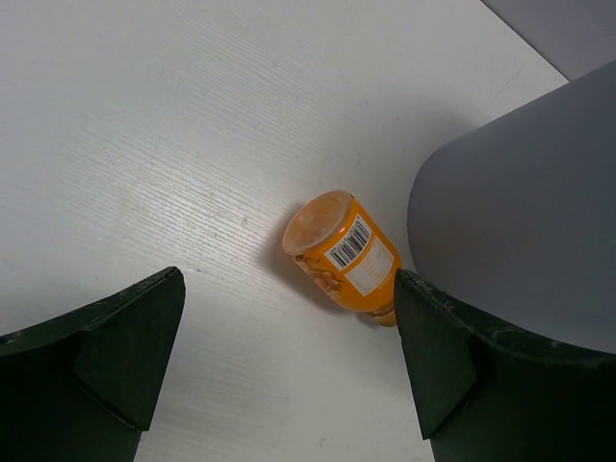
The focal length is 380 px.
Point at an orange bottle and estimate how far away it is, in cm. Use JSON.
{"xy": [332, 240], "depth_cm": 24.7}
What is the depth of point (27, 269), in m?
0.24
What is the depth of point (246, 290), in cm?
29.1
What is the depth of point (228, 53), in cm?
30.0
